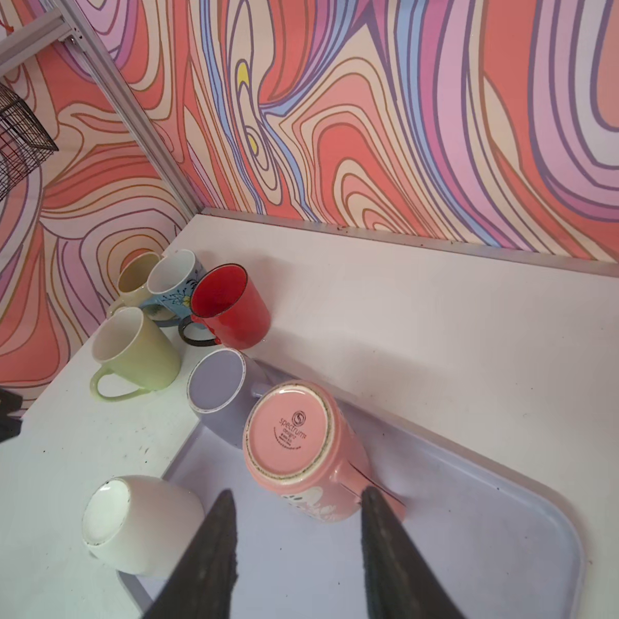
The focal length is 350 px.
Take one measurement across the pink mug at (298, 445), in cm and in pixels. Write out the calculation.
True size ≈ 13.0 cm
Endpoints: (264, 394), (346, 517)
Apparent size = √((346 - 264)² + (517 - 394)²) = 148 px
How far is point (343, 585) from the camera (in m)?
0.301
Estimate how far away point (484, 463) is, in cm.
31.6
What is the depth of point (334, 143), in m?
0.502
